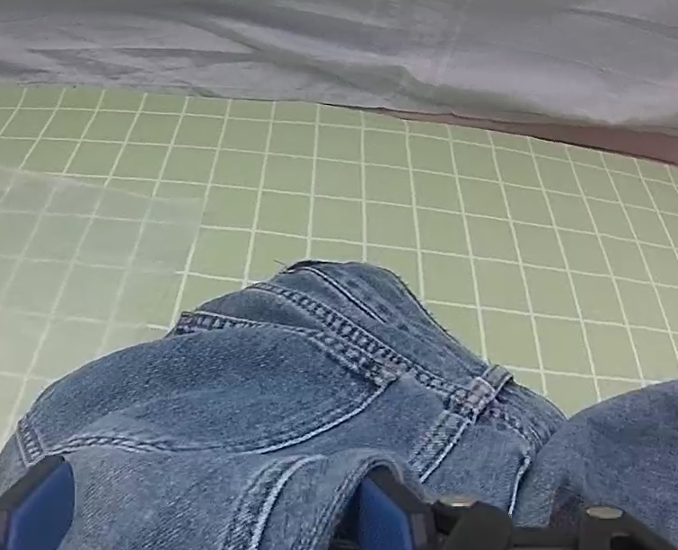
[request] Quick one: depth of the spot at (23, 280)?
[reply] 40.0 cm
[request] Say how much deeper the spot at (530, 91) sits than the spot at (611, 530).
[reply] 47.4 cm
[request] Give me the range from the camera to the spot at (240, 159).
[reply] 51.3 cm
